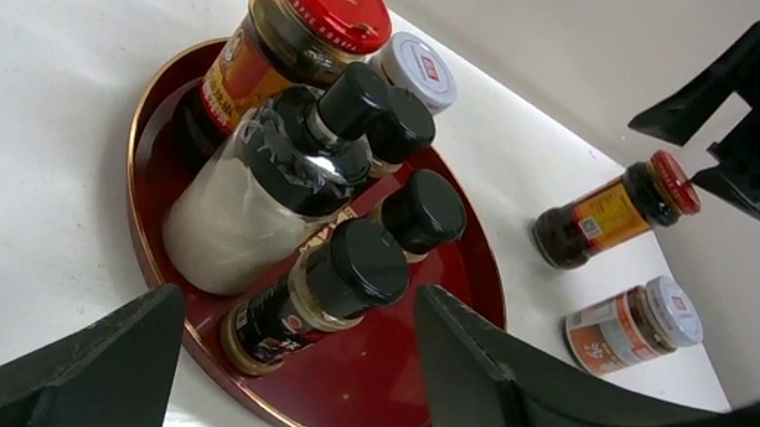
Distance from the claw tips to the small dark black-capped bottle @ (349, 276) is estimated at 0.081 m.
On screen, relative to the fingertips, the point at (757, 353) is lower.
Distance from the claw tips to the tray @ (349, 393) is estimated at 0.202 m.
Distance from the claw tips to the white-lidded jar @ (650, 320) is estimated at 0.422 m.
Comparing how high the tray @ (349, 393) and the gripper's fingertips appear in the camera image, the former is lower.
